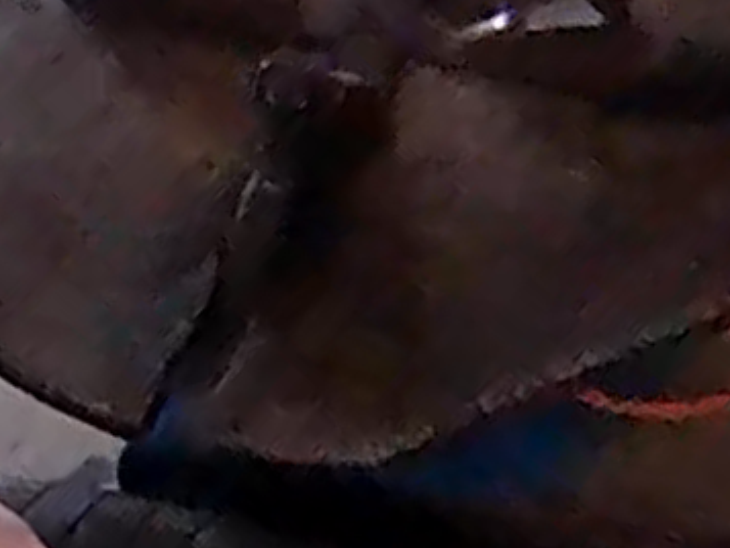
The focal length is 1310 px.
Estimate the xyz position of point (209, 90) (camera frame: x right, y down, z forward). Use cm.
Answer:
(-9.2, -10.9, 76.9)

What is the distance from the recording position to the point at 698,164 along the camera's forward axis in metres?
0.711

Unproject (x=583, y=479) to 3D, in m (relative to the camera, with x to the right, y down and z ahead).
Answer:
(0.129, 0.120, 0.795)

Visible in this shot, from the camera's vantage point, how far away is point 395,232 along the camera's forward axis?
0.675 metres

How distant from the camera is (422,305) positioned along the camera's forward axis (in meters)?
0.640

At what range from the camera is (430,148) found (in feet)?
2.366

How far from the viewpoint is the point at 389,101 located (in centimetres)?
74.7

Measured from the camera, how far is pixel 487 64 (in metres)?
0.771

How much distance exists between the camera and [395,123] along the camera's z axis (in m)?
0.736

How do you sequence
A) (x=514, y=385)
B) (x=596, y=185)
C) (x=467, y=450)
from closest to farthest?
(x=514, y=385), (x=596, y=185), (x=467, y=450)

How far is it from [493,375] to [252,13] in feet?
1.054

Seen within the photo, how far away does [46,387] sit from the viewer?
2.069 feet

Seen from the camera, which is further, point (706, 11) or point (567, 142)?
point (706, 11)

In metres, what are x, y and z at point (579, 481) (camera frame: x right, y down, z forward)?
(0.126, 0.121, 0.795)

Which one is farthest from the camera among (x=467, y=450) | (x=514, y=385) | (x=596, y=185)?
(x=467, y=450)

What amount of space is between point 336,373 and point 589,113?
23.2cm

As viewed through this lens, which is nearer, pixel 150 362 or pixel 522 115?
pixel 150 362

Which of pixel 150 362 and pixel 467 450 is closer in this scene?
pixel 150 362

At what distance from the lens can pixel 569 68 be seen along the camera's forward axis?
761mm

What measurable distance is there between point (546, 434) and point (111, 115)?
1.039 feet

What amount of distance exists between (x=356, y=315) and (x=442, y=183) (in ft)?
0.338

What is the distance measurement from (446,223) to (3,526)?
0.270 metres

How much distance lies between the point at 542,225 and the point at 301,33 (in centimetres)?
21.7
